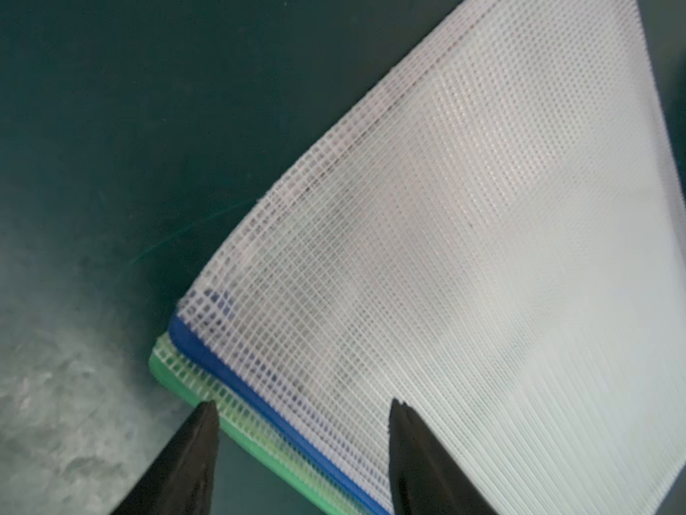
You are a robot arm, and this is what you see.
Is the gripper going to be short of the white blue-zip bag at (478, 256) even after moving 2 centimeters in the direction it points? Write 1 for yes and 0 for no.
1
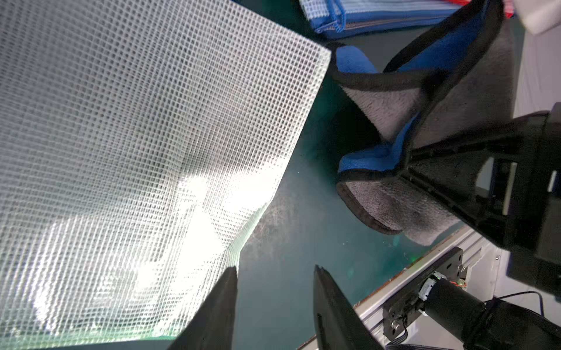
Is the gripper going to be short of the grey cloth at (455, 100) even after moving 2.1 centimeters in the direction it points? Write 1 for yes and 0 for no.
1
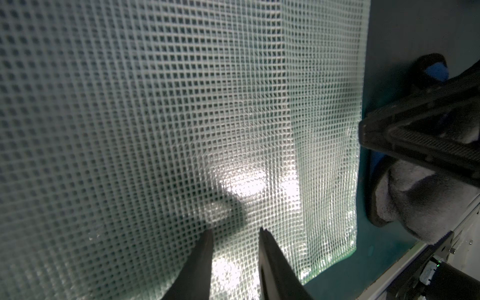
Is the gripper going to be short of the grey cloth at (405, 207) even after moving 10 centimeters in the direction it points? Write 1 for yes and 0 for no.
0
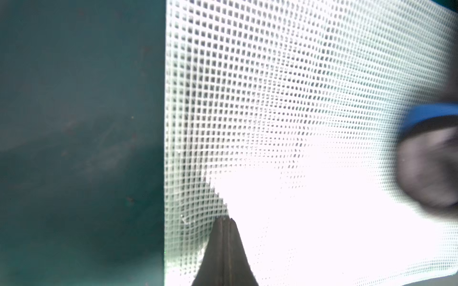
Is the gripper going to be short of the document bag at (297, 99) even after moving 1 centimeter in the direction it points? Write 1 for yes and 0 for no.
1
